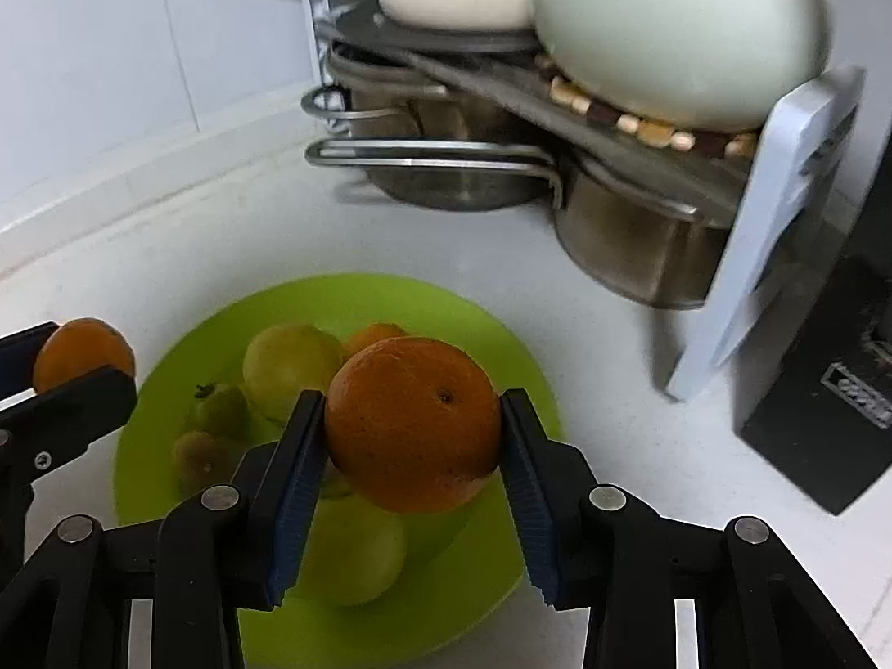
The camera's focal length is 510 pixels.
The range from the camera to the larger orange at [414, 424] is 9.8 cm.
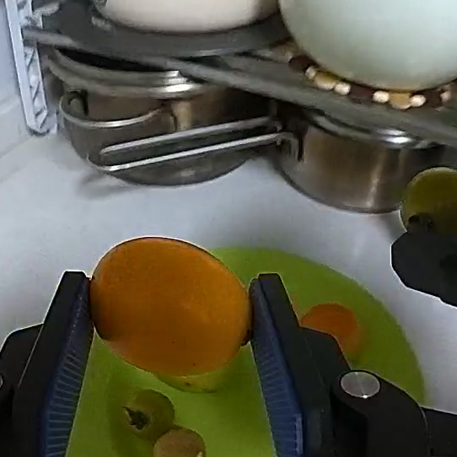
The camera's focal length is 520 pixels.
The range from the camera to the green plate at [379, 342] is 29.2 cm.
